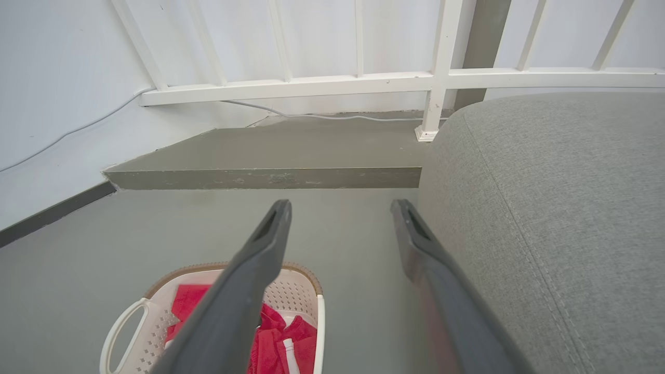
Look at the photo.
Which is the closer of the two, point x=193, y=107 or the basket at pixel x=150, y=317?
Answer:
the basket at pixel x=150, y=317
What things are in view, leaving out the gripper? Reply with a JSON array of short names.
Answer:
["white basket", "red fabric", "gray upholstered furniture", "white railing", "white cable", "gray ledge", "white wall"]
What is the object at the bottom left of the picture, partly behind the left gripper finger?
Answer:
A white basket holding red fabric
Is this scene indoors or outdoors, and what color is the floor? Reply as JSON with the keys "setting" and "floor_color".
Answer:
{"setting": "indoors", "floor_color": "gray"}
